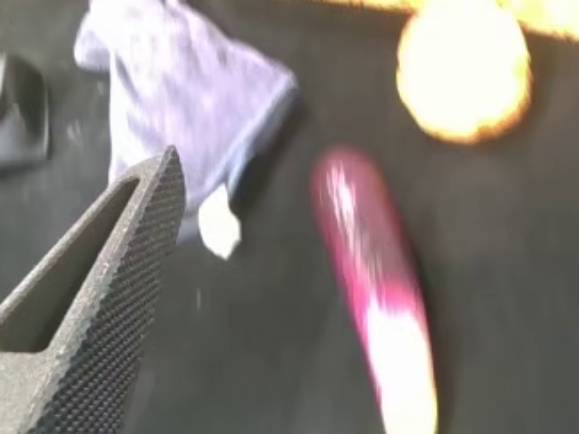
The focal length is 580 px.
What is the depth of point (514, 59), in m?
0.316
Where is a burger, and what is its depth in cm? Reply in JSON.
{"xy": [462, 63], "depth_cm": 31.5}
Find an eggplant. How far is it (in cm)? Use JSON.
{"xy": [372, 303], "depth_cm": 27.9}
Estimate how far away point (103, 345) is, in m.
0.085
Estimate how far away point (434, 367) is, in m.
0.292
